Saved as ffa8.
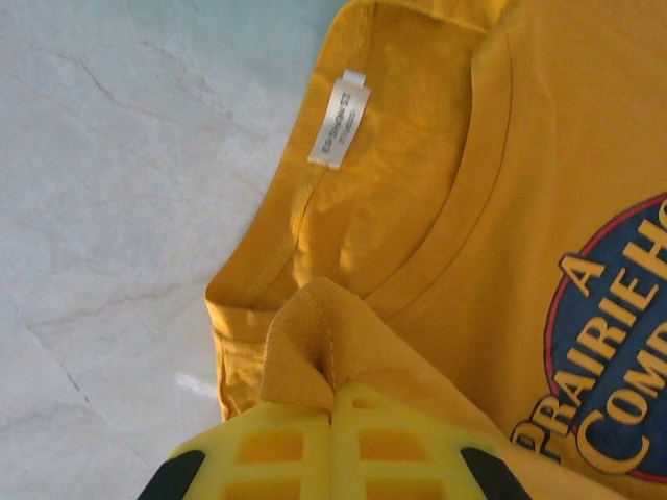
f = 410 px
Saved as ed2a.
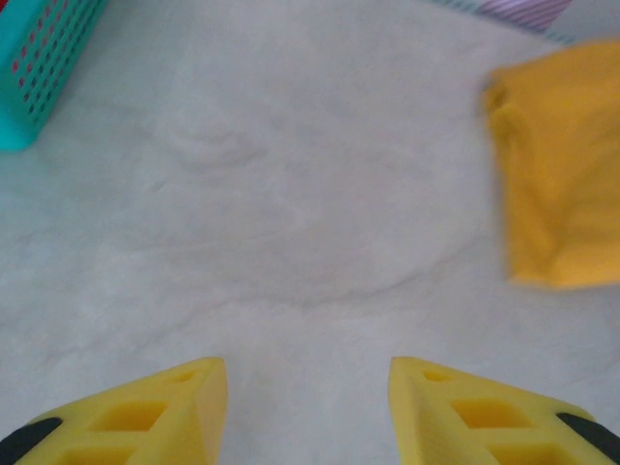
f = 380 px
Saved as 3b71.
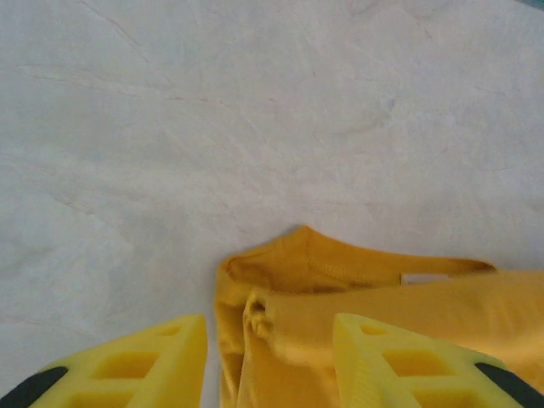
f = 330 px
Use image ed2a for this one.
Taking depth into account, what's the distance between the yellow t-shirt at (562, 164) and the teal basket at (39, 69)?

about 0.405 m

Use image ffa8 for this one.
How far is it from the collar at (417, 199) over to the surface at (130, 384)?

about 0.174 m

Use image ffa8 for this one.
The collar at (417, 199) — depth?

about 0.196 m

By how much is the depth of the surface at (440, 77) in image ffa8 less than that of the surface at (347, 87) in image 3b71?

0.040 m

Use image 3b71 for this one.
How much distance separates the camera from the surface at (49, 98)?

about 0.174 m

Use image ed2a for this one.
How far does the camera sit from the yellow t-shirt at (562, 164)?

about 0.329 m

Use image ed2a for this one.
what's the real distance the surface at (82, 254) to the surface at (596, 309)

about 0.403 m

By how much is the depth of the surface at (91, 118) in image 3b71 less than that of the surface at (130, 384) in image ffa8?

0.031 m

